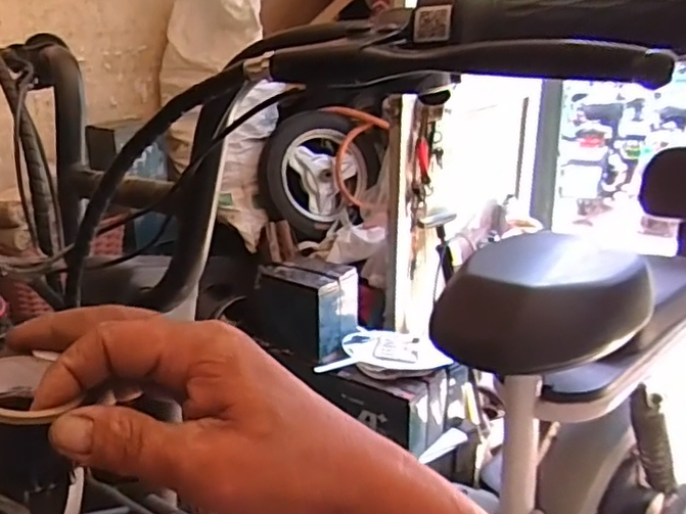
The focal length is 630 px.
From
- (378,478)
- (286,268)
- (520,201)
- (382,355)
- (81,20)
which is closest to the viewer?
(378,478)

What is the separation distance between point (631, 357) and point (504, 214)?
108.4cm

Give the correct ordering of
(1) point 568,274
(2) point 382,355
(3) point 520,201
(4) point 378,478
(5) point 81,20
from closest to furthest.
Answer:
(4) point 378,478 → (1) point 568,274 → (2) point 382,355 → (5) point 81,20 → (3) point 520,201

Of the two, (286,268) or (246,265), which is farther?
(246,265)

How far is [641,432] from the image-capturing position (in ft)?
3.342

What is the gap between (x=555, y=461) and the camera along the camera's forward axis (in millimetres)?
1006

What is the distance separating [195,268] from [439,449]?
45.81 inches

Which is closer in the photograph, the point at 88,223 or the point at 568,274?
the point at 88,223

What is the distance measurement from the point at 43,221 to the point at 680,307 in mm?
971

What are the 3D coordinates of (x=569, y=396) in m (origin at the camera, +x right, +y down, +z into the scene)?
(0.295, 0.187, 0.891)

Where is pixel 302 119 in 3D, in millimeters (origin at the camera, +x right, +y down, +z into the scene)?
(-123, -396, 1834)

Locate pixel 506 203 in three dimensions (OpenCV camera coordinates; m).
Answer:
(0.479, -0.157, 2.013)

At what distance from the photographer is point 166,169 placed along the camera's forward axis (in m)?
1.776

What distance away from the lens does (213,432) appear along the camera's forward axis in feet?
0.791

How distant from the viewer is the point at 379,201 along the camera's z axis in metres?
1.689

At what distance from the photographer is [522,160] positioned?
2.119 meters

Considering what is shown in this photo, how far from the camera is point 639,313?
32.25 inches

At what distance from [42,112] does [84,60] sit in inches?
9.26

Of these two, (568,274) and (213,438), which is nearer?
(213,438)

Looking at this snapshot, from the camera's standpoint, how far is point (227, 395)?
24.6 cm

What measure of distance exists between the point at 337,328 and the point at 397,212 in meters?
0.338

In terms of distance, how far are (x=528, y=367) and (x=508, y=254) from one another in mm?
214

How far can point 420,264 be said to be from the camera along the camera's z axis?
5.515 ft
